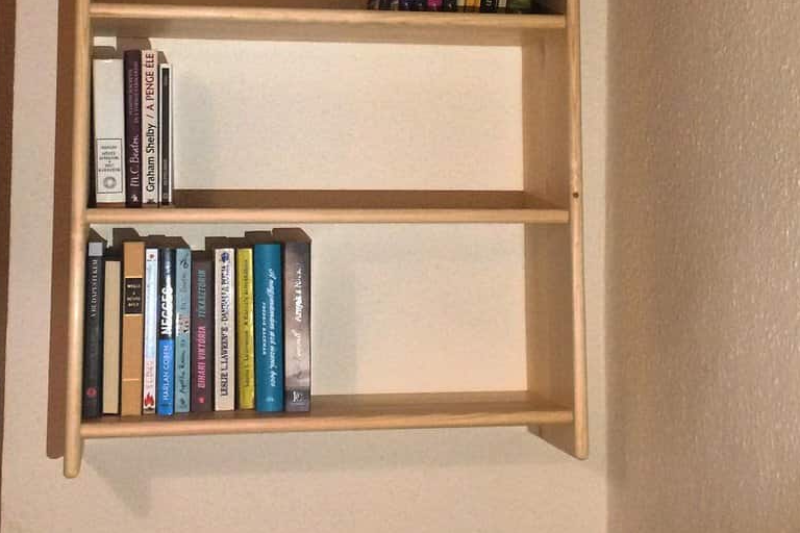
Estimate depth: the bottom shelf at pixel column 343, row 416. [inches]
69.9 in.

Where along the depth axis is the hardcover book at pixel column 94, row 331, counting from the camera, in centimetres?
176.6 cm.

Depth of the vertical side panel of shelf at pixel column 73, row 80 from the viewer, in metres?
1.828 m.

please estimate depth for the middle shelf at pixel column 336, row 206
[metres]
1.916 m.

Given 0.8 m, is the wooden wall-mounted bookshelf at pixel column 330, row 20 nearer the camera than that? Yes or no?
No.

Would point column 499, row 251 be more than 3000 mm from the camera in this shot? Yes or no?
No.

